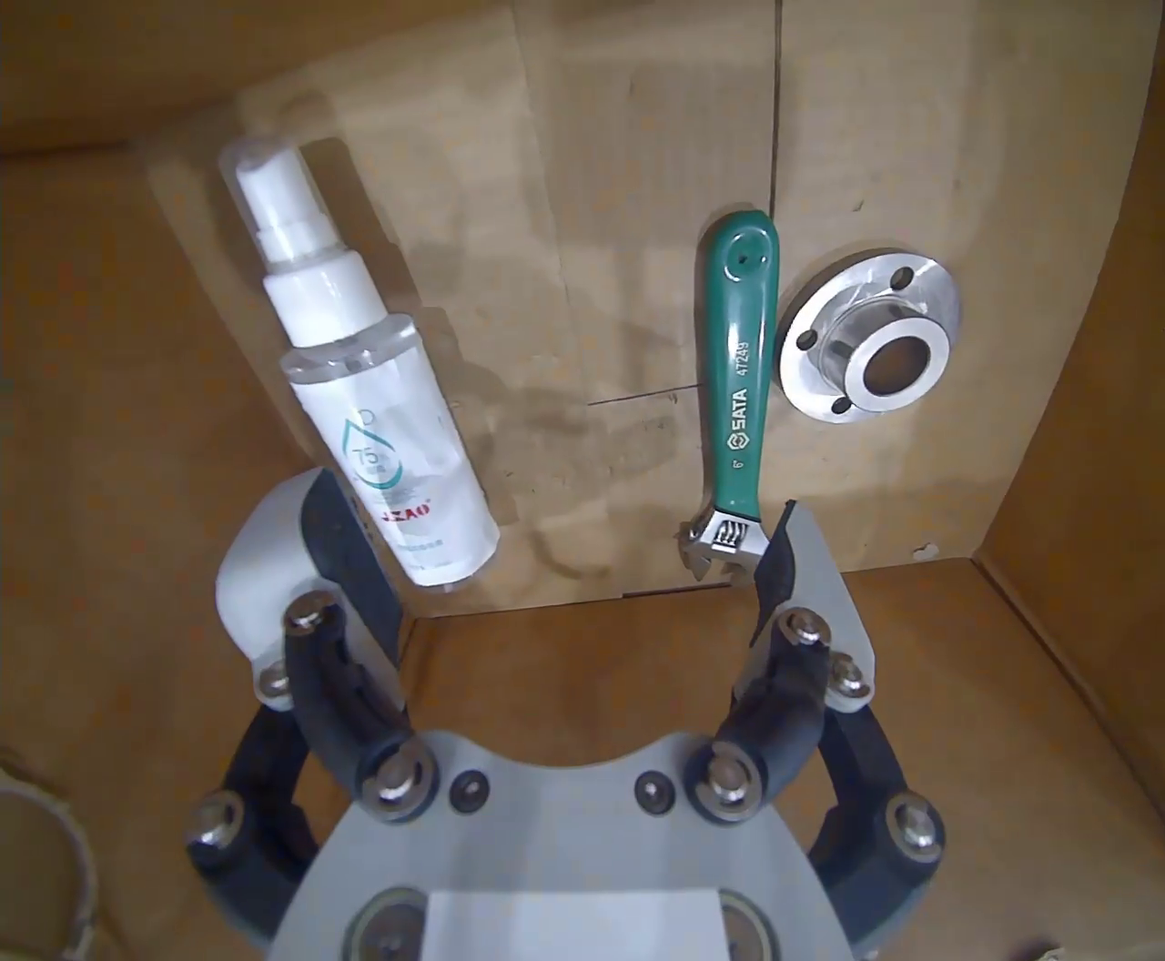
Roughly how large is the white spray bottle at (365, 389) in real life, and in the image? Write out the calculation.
Physical size ~ 13.8 cm
Edges: (263, 138), (445, 584)
Size in pixels = sqrt((445 - 263)**2 + (584 - 138)**2) = 482 px
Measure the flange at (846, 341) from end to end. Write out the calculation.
Physical size ~ 5.7 cm
Edges: (779, 355), (959, 318)
Size in pixels = sqrt((959 - 779)**2 + (355 - 318)**2) = 184 px
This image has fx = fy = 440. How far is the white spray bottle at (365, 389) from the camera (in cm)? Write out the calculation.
Distance = focal length * physical size / size in pixels = 440 * 13.8 / 482 = 12.6 cm
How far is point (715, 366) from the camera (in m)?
0.14
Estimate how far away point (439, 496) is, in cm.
14.2
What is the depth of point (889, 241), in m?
0.12
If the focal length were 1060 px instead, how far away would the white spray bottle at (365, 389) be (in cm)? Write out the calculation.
Distance = focal length * physical size / size in pixels = 1060 * 13.8 / 482 = 30.3 cm
